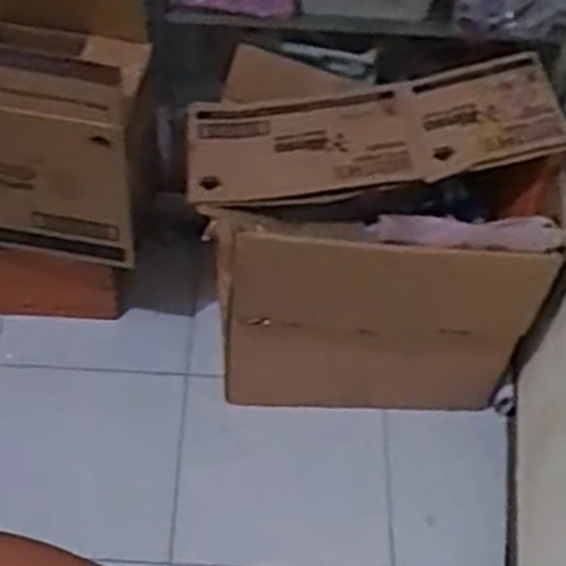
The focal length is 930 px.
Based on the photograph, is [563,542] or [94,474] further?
[94,474]

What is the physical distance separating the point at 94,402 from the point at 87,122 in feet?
2.036

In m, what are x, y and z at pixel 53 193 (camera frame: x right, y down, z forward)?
(-0.371, -0.145, 1.486)

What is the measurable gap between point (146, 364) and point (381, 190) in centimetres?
59.3

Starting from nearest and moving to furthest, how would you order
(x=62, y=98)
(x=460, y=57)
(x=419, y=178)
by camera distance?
(x=62, y=98)
(x=419, y=178)
(x=460, y=57)

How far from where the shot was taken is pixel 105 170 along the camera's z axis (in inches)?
56.95

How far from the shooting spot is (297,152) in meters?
1.538

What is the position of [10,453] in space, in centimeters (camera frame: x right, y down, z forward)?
(-52.1, 32.6, 174.7)

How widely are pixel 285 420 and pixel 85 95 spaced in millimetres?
728

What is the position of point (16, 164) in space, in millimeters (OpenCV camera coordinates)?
(-418, -185, 1444)

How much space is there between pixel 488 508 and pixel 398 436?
0.678 ft

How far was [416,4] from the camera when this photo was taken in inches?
62.61

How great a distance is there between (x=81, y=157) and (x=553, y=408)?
2.992 ft

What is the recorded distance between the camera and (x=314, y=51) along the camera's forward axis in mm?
1632

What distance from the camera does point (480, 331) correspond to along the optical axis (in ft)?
5.123

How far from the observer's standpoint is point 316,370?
166.7cm

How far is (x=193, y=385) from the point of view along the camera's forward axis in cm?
176.7

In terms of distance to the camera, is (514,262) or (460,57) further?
(460,57)

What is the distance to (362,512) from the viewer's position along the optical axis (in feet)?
5.475

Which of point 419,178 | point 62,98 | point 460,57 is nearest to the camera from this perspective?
point 62,98

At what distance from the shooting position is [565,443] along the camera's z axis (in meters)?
1.598

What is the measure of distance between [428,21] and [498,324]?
20.93 inches
